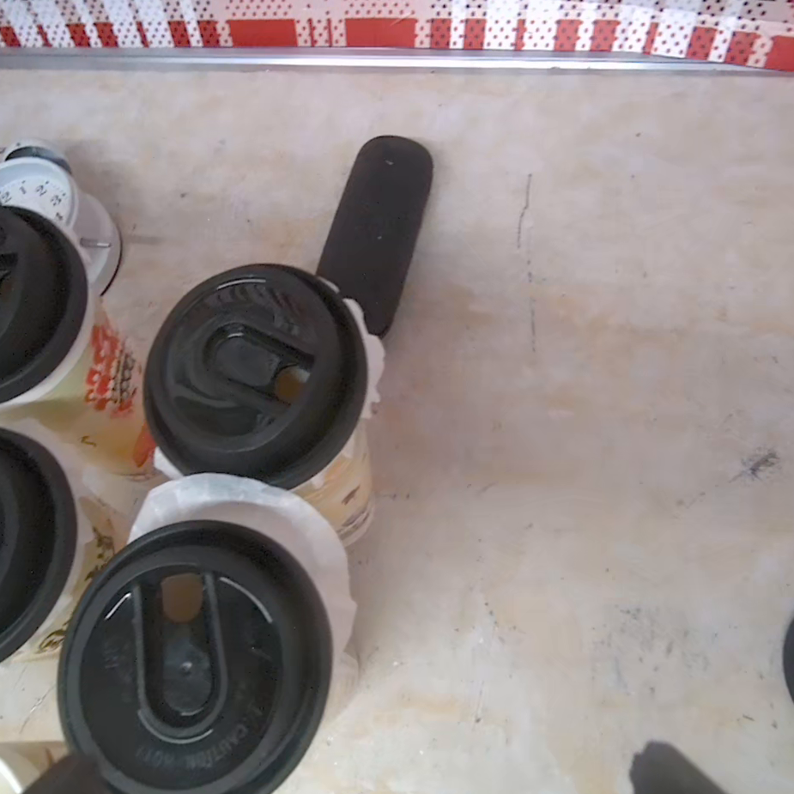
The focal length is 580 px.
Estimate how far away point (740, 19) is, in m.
0.47
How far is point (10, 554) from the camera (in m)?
0.20
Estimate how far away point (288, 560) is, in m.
0.20
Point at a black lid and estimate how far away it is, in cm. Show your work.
Location: (254, 378)
Edges: (149, 358), (365, 388)
Span in pixels = sqrt((365 - 149)^2 + (388 - 358)^2) = 218 px
Real span: about 8.3 cm
Depth = focal length * real span / span in pixels = 580 * 8.3 / 218 = 22.1 cm
